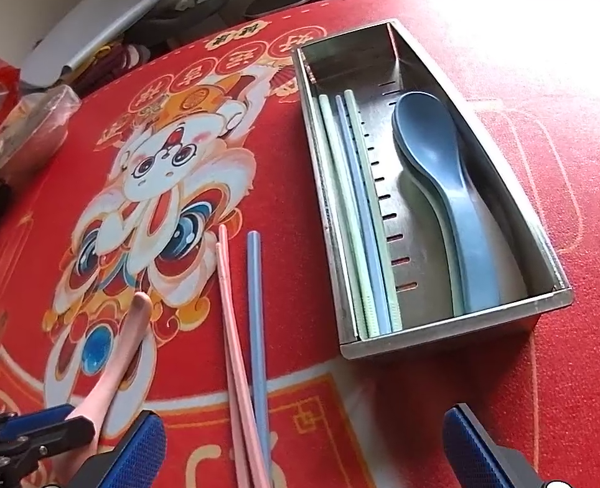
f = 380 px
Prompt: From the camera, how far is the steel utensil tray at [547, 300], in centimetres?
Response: 12.3 cm

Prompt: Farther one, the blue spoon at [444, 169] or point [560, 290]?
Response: the blue spoon at [444, 169]

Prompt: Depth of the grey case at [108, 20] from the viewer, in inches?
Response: 32.8 in

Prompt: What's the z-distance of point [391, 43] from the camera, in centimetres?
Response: 30.5 cm

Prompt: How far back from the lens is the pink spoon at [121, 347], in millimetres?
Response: 228 mm

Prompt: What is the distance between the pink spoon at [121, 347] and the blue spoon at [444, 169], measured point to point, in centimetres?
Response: 22.4 cm

